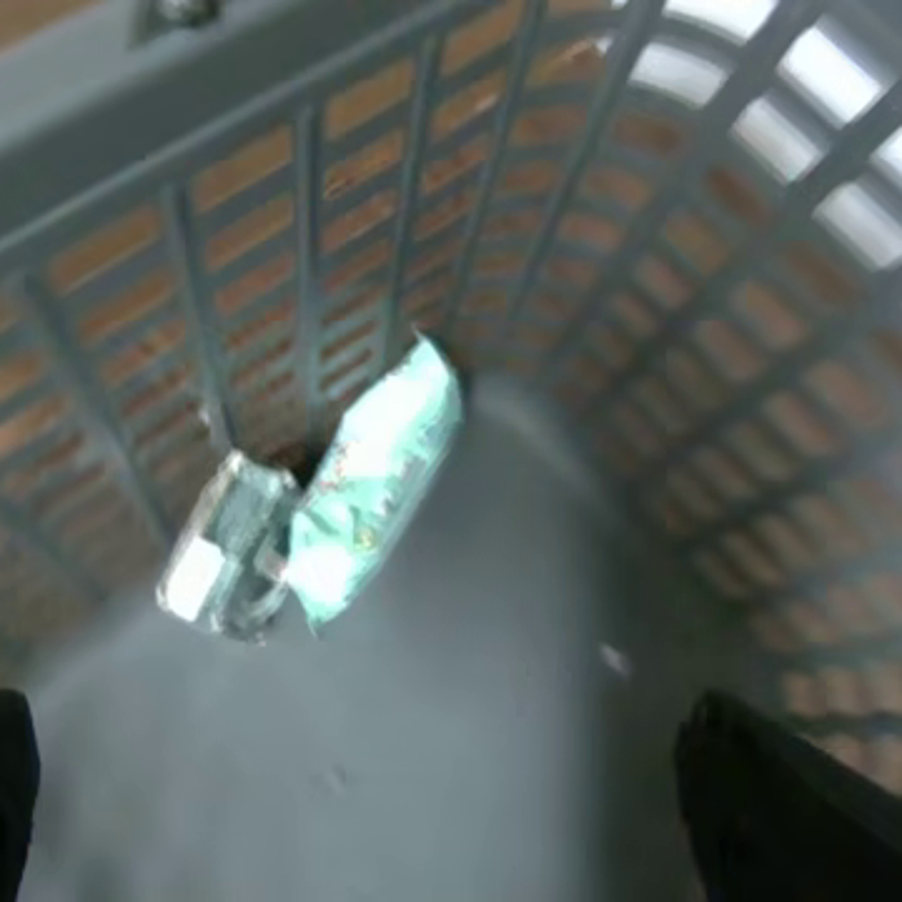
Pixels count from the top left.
How does the arm need to move the fingertips, in the gripper frame, to reach the gray basket at x=294, y=151?
1.2cm left, 5.3cm up, 12.3cm forward
How far should I advance the hand so its fingertips are level with the green packet at x=359, y=489?
21.5cm
Could you work out how far sideways the hand needs to shift to line up with the green packet at x=359, y=489?
0.4cm right
